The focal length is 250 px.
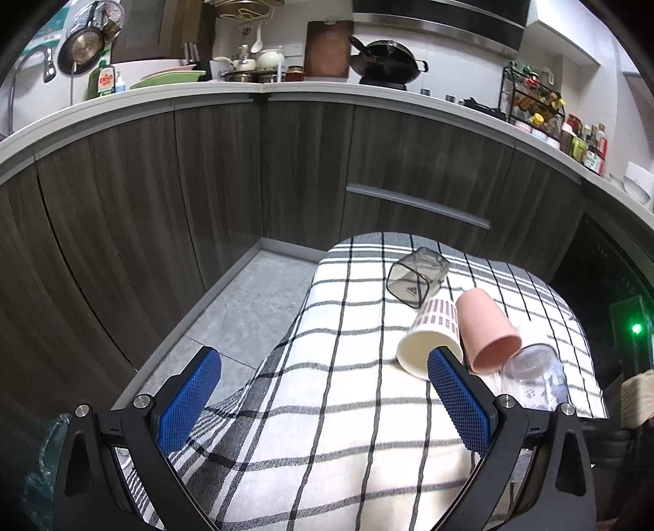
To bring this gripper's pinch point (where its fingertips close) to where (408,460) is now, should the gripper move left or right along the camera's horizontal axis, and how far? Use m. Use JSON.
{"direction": "right", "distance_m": 0.082}

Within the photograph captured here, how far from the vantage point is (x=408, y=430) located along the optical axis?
21.0 centimetres

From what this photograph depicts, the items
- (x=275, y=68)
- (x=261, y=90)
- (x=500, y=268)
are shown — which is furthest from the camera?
(x=275, y=68)

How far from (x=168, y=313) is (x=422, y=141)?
3.419 ft

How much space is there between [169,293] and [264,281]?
1.573 ft

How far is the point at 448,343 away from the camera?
0.229 m

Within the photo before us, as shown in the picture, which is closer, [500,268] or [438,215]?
[500,268]

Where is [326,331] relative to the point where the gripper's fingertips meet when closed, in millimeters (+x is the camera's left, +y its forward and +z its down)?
(-3, 179, 34)

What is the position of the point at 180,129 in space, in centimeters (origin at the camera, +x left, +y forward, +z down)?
(39.9, 52.4, -40.7)

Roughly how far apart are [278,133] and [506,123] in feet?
2.849

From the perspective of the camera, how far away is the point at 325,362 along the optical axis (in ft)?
0.895

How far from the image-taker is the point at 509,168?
665mm

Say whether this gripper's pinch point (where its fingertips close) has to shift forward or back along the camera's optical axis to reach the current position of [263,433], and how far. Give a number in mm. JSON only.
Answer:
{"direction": "forward", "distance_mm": 69}

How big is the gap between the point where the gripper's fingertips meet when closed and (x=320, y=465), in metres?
0.144

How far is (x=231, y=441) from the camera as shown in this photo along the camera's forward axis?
184 mm

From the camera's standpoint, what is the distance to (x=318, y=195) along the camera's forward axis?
3.291 ft

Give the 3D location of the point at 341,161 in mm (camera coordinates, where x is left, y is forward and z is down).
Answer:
(-66, 888, -437)

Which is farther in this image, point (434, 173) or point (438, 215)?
point (438, 215)

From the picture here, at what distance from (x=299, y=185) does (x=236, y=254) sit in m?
0.401

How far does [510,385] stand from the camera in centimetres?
24.6

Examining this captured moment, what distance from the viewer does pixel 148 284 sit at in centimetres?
59.0

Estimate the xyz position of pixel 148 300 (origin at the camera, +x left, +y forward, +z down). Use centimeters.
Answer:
(51.2, 60.3, 7.0)

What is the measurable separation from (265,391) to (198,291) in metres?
0.731

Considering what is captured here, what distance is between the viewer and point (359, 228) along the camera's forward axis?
3.391 ft

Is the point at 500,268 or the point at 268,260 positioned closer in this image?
the point at 500,268

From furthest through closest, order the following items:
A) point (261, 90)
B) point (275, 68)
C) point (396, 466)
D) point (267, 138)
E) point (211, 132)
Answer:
point (275, 68) → point (267, 138) → point (261, 90) → point (211, 132) → point (396, 466)

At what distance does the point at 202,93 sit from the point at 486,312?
831mm
